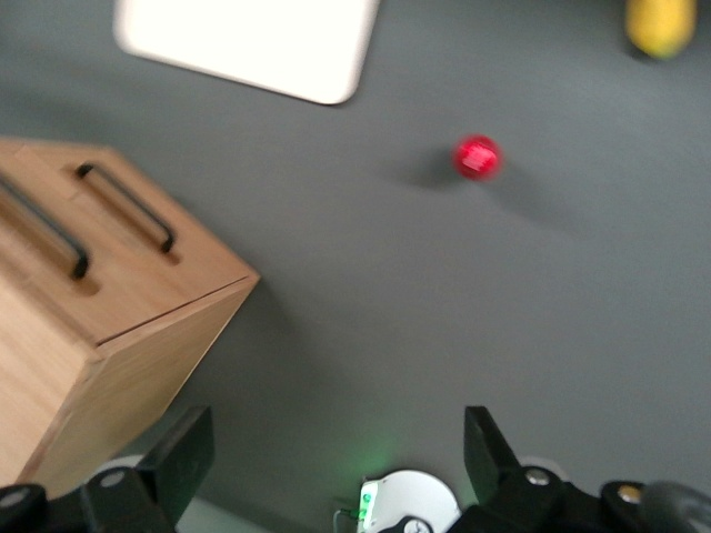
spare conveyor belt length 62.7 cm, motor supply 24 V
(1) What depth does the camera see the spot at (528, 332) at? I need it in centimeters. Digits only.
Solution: 61.5
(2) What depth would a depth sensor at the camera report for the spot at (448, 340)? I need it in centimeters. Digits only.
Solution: 64.4
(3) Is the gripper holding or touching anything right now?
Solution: No, the gripper doesn't appear to be holding or touching anything.
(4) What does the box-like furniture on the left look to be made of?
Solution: Light-coloured wood
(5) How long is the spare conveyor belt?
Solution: The spare conveyor belt is 62.7 cm long.
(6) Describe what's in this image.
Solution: A wrist camera view of a grey surface with a wooden cabinet with black handles, a small red ball-like object, part of a yellow object, a white rounded panel, and black gripper parts along the bottom edge.
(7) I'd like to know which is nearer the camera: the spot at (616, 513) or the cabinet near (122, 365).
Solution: spot at (616, 513)
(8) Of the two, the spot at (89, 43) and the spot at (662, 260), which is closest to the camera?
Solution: spot at (662, 260)
